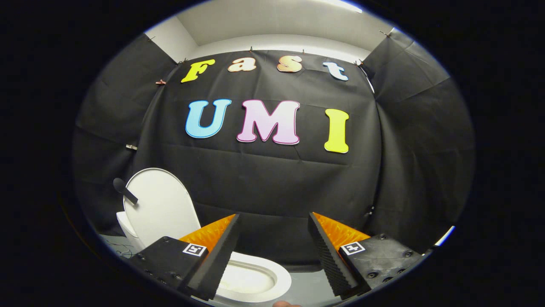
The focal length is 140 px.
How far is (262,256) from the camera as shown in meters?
0.678

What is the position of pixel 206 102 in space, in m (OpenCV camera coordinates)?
(-0.509, -0.472, 0.849)

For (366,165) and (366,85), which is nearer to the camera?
(366,165)

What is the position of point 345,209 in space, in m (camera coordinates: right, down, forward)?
(0.428, 0.357, 0.734)

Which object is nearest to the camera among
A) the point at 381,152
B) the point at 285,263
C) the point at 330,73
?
the point at 285,263

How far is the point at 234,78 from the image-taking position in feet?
2.898

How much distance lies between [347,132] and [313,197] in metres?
0.520

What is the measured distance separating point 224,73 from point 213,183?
100.1 centimetres

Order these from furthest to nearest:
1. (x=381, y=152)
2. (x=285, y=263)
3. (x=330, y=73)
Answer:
(x=330, y=73), (x=381, y=152), (x=285, y=263)

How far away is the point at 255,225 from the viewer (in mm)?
717

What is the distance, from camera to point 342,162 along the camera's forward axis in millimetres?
781

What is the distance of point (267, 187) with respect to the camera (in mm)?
754

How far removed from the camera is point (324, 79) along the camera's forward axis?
2.880 ft

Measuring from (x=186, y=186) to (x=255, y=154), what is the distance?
51.8 cm

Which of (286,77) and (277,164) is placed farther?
(286,77)

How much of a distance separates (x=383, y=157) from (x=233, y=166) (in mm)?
996

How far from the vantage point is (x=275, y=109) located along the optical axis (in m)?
0.832

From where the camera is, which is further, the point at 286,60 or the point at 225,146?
the point at 286,60

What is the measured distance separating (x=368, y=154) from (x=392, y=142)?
0.221 m

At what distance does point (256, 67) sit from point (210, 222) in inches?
52.79

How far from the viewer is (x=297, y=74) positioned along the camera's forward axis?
2.892 ft

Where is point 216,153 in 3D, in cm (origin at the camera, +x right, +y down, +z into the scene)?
(-35.7, -3.6, 78.3)

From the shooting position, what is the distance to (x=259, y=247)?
0.692 m
